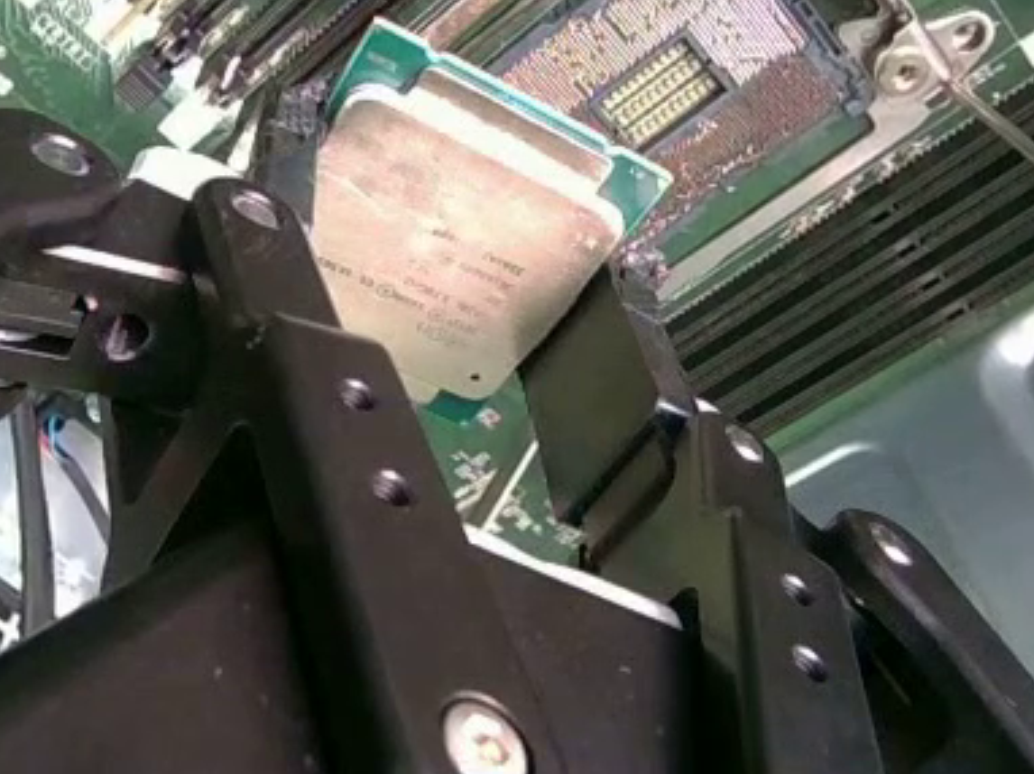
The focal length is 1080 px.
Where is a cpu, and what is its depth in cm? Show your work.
Pixel: (472, 247)
Edge pixels: (318, 161), (571, 300)
Apparent size = sqrt((571 - 318)**2 + (300 - 161)**2) = 289 px
Real size ~ 4.0 cm
Depth = focal length * real size / apparent size = 1080 * 4.0 / 289 = 14.9 cm
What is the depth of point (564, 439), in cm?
14.3
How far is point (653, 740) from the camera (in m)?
0.079
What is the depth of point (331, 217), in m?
0.148
